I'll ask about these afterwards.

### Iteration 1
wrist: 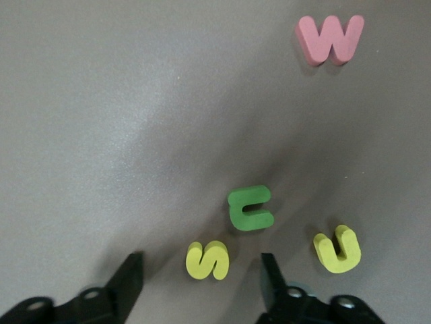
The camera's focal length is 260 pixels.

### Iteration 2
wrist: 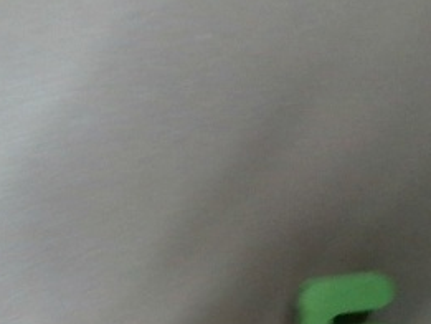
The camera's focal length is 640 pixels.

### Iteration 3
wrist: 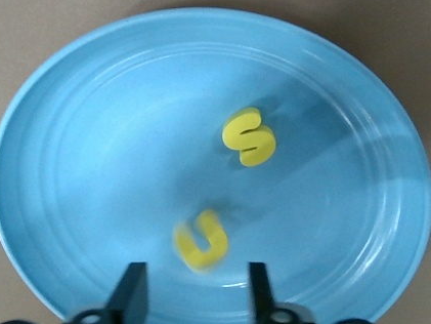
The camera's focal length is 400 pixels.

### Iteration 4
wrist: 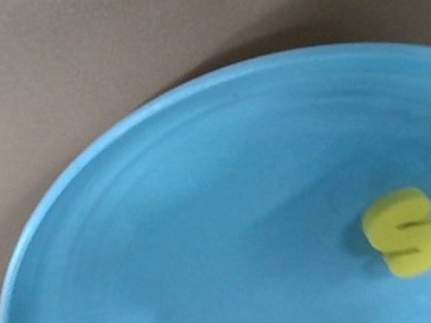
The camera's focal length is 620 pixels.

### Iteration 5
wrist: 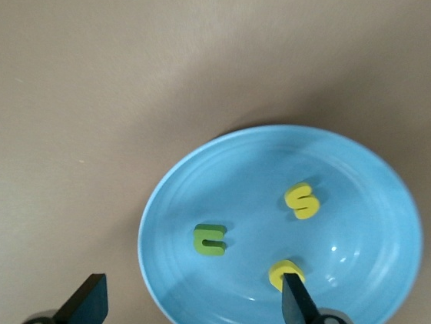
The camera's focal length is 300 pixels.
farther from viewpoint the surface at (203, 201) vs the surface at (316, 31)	the surface at (203, 201)
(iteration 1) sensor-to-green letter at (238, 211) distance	14 cm
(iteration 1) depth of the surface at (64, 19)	14 cm
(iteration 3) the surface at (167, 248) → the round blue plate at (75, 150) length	7 cm
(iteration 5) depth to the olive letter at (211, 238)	23 cm
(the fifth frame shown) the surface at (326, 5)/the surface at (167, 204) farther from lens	the surface at (167, 204)
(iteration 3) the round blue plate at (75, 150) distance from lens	18 cm
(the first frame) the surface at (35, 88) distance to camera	14 cm
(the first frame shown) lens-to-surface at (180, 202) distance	15 cm
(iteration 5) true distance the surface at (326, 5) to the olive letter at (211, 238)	18 cm
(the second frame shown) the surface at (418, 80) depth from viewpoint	17 cm
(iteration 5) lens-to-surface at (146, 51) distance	20 cm
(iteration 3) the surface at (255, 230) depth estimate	20 cm
